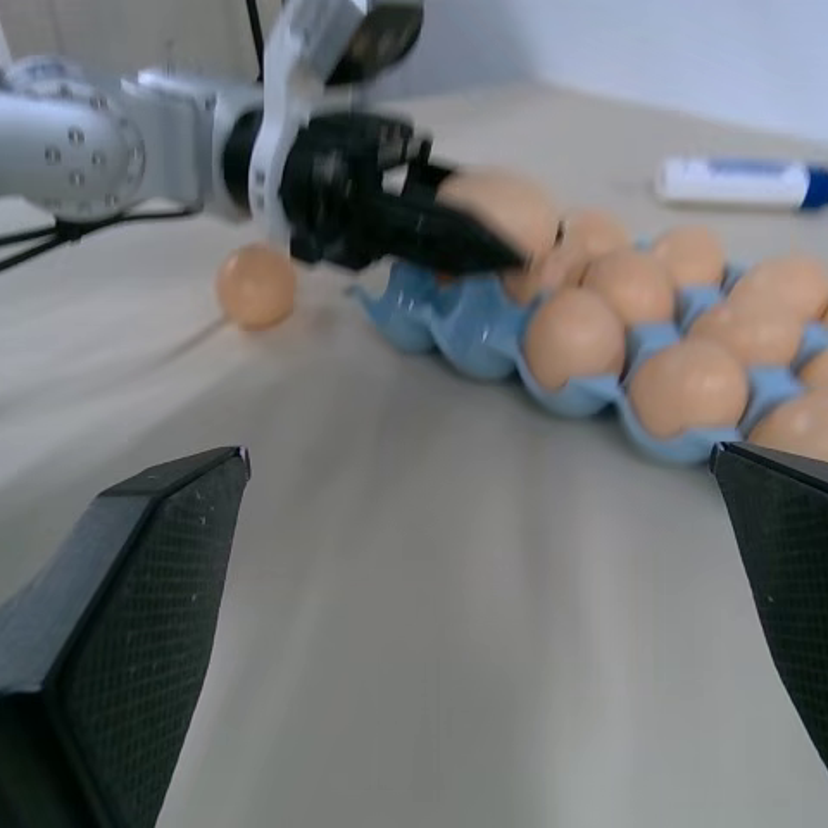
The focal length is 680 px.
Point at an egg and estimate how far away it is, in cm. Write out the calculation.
Position in the image: (690, 387)
Edge pixels: (630, 398), (746, 376)
Size in the image = √((746 - 630)² + (398 - 376)²) = 118 px
Physical size ≈ 4.1 cm
Depth = focal length · physical size / size in the image = 680 · 4.1 / 118 = 23.6 cm
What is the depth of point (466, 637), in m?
0.202
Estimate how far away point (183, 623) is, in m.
0.078
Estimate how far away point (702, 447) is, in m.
0.244
